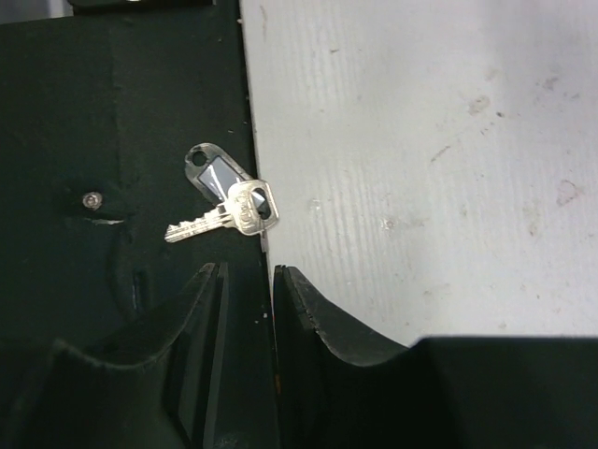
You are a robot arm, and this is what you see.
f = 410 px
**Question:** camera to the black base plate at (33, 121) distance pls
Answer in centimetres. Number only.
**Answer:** 17.5

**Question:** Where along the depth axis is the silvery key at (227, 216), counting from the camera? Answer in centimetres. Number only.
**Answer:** 18.6

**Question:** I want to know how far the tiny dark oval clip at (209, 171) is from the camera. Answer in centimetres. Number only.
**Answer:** 18.6

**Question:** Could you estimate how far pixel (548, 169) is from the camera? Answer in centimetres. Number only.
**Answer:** 20.5

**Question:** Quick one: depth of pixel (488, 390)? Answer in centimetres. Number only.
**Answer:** 3.2

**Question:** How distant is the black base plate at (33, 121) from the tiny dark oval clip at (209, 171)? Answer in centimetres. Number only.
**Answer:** 8.5

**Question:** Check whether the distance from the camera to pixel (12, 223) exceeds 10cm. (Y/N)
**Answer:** Y.

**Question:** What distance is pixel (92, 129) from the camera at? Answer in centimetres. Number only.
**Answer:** 17.9

